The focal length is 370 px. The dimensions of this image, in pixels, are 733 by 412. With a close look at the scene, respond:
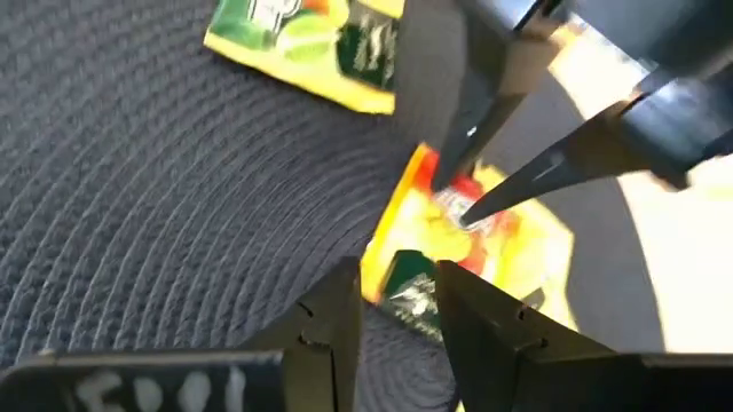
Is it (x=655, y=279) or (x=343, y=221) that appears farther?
(x=655, y=279)

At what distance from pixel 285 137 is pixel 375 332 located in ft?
0.267

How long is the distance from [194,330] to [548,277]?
0.166 metres

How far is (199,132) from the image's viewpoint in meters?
0.124

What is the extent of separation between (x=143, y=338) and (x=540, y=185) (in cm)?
13.4

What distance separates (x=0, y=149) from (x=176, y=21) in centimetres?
6.5

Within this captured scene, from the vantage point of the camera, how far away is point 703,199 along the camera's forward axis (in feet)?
1.064

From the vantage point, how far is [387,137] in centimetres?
16.2

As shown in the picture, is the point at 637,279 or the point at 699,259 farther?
the point at 699,259

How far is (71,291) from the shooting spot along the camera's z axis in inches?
3.94

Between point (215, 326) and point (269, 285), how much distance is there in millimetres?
21

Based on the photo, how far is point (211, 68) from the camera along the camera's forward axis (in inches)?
5.12

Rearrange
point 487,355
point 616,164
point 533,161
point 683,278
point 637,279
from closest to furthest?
point 487,355
point 616,164
point 533,161
point 637,279
point 683,278

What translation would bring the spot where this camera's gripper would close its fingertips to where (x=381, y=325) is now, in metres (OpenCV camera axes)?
(-0.005, 0.026, 0.035)

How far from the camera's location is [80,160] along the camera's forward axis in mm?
107

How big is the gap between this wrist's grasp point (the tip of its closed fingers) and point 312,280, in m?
0.040

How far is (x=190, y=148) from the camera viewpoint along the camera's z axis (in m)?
0.122

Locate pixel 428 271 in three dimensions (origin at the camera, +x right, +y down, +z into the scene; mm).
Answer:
(25, 26, 155)

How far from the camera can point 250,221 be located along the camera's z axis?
0.127 m

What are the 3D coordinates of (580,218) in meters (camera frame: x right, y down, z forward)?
(0.129, 0.005, 0.227)

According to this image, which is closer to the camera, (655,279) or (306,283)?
(306,283)

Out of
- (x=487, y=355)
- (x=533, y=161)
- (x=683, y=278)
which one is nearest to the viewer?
(x=487, y=355)

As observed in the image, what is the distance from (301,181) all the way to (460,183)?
7.4cm

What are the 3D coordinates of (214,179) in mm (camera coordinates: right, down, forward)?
(-52, -10, 124)

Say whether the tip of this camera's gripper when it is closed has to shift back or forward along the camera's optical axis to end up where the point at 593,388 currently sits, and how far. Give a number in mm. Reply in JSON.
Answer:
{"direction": "back", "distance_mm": 65}

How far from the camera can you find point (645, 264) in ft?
0.848

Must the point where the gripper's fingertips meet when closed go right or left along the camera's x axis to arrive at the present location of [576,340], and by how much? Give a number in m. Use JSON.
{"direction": "right", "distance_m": 0.025}
